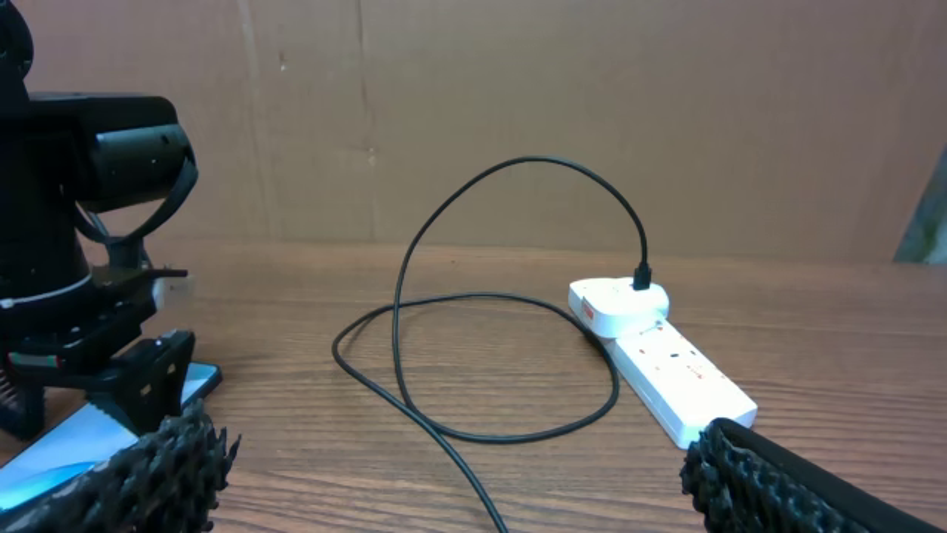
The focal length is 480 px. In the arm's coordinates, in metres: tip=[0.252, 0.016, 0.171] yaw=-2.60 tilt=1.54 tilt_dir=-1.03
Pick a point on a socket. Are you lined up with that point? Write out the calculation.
Socket: at (666, 356)
Where the gripper would land if lowered vertically: below the image
Error right in the image ~ 0.152 m
Error up in the image ~ 0.233 m
Image right, in the arm's axes = (cos(yaw), sin(yaw)) = (cos(-2.60), sin(-2.60)) = (-0.857, -0.516)
Image up, in the arm's axes = (-sin(yaw), cos(yaw)) = (0.516, -0.857)
Move = error right * image right + error up * image up = 0.152 * (-0.857, -0.516) + 0.233 * (0.516, -0.857) = (-0.010, -0.278) m
Target = tip + move = (0.252, 0.016) + (-0.010, -0.278) = (0.242, -0.262) m
Distance to move = sqrt((-0.010)**2 + (-0.278)**2) = 0.278 m
Lined up (within 0.02 m)? 0.278 >= 0.02, so no
